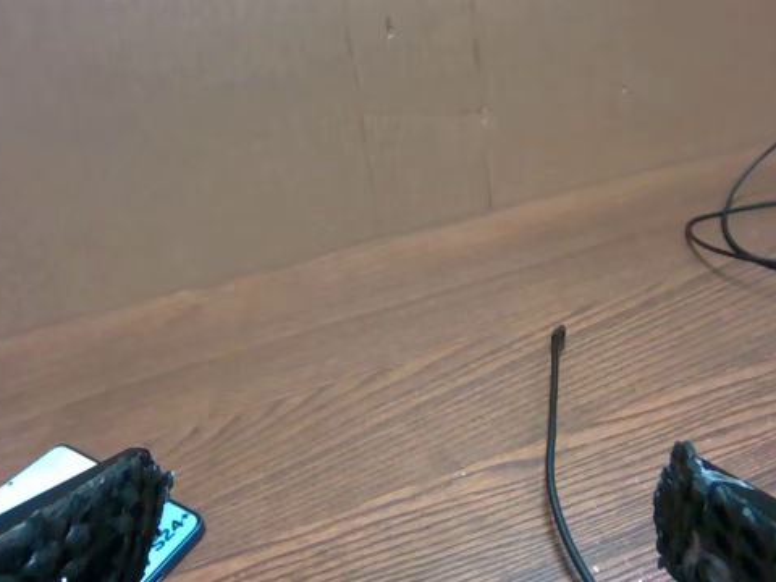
Prompt: How big is the gap between the gripper tips and the phone (m)? Tell me briefly.
Response: The gap from the gripper tips to the phone is around 0.363 m.

